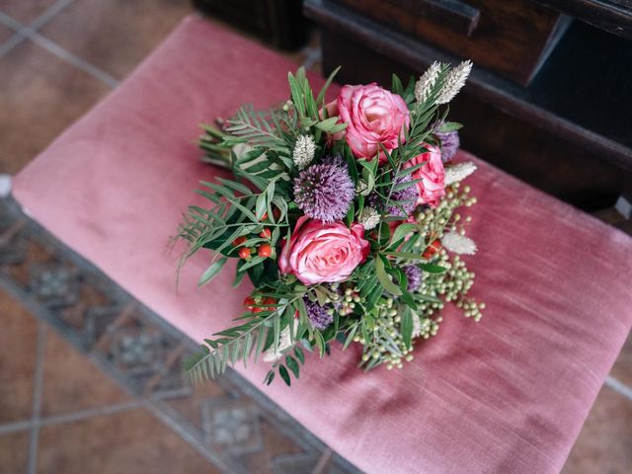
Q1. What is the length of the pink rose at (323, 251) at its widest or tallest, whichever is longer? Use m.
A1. 0.078

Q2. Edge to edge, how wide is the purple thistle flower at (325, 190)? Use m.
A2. 0.053

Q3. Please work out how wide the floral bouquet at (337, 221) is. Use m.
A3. 0.303

